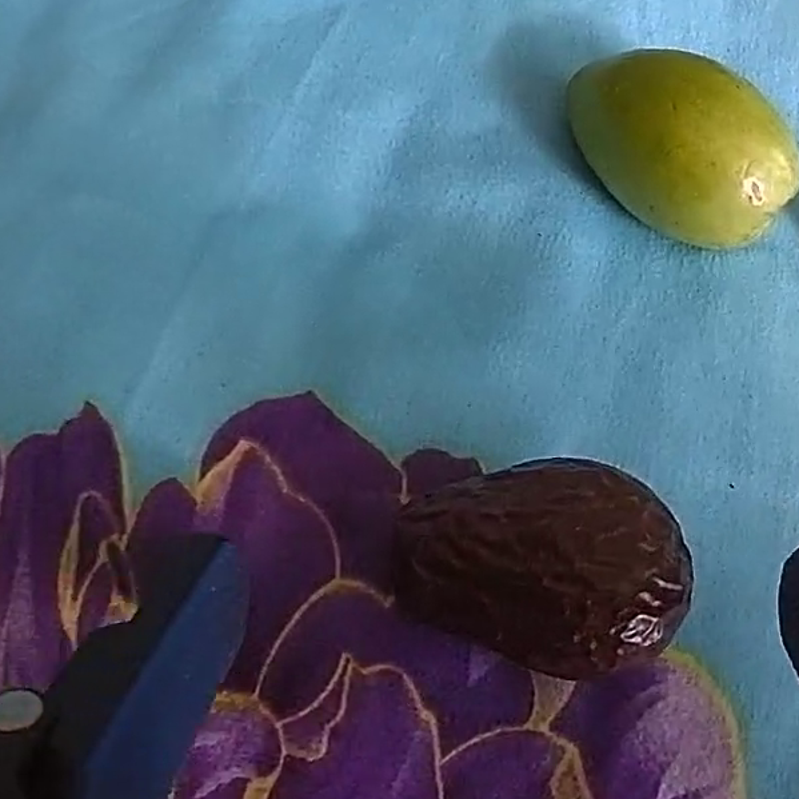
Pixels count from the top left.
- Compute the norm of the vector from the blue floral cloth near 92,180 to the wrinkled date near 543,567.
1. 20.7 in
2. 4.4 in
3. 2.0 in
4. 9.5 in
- 2.
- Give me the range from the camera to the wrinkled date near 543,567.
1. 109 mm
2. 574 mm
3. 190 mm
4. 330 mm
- 1.
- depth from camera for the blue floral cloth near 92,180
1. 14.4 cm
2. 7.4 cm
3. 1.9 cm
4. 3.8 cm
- 1.
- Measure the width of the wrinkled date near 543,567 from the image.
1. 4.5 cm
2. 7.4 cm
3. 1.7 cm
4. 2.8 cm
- 1.
